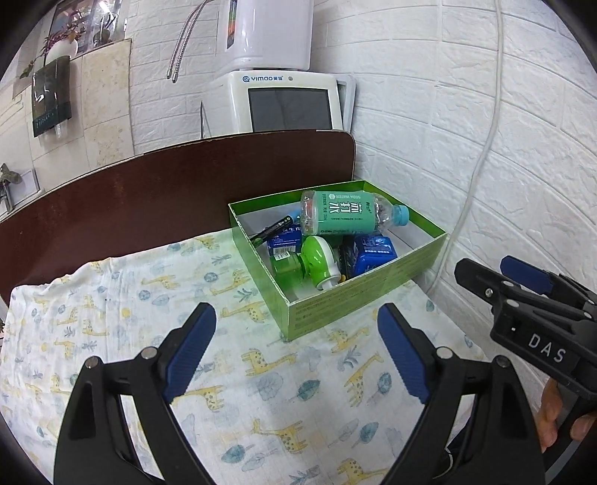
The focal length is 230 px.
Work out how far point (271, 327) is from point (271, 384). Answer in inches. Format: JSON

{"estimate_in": 2.7}

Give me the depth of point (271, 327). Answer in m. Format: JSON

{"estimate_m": 0.246}

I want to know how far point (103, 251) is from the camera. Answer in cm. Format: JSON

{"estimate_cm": 26.4}

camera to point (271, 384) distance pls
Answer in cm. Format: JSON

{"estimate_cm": 19.1}

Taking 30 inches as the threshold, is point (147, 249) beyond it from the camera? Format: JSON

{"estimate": false}

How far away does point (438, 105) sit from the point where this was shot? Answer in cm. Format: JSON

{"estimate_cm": 24.4}

